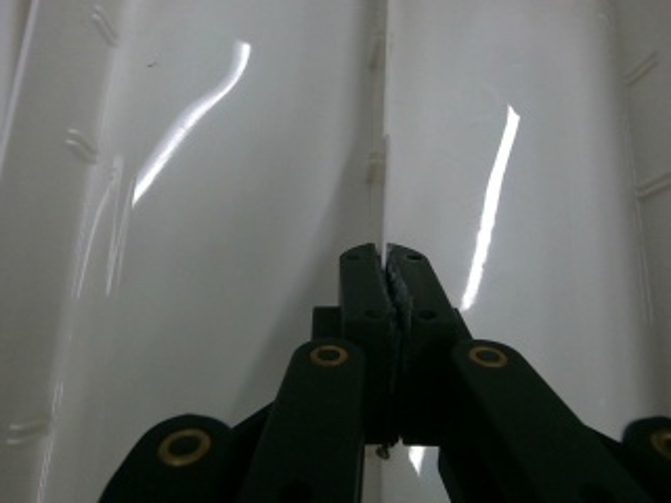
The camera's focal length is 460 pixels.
[INFO] the thin white tray at [210, 208] z-depth: 18 centimetres
[INFO] the spot at [279, 313] z-depth: 17 centimetres
[INFO] the spot at [376, 116] z-depth: 19 centimetres
[INFO] the spot at [370, 51] z-depth: 19 centimetres
[INFO] the spot at [55, 112] z-depth: 16 centimetres
[INFO] the spot at [89, 72] z-depth: 18 centimetres
[INFO] camera depth of the spot at [336, 38]: 19 centimetres
[INFO] the spot at [120, 61] depth from viewpoint: 19 centimetres
